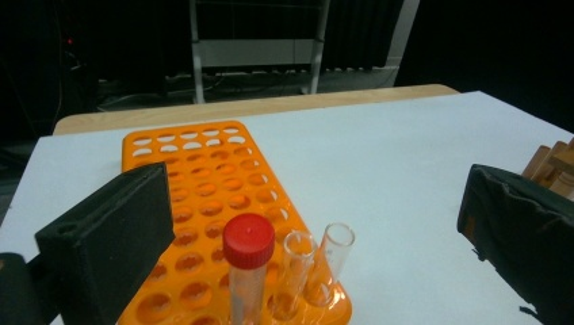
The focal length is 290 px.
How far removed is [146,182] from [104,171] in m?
0.298

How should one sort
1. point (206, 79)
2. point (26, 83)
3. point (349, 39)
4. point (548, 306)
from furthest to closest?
point (349, 39) > point (206, 79) > point (26, 83) > point (548, 306)

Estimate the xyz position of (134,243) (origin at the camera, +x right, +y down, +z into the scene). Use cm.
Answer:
(-3.7, 1.9, 7.0)

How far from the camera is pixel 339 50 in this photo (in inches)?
95.47

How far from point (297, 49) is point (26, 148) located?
4.859ft

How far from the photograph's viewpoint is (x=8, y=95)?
3.629 feet

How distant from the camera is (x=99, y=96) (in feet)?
5.872

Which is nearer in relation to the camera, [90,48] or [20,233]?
[20,233]

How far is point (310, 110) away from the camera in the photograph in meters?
0.493

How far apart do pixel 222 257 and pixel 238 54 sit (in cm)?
172.1

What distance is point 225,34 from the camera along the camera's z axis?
1872 millimetres

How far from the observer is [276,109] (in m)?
0.528

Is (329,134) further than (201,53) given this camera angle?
No

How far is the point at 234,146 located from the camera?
0.299 metres

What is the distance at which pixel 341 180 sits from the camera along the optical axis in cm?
34.7

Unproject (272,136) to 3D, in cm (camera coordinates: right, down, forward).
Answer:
(-2.0, -3.8, 41.5)

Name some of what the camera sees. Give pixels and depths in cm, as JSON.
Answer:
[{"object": "orange rack", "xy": [203, 168], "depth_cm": 26.8}]

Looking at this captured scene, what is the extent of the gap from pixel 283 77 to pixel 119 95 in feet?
3.803
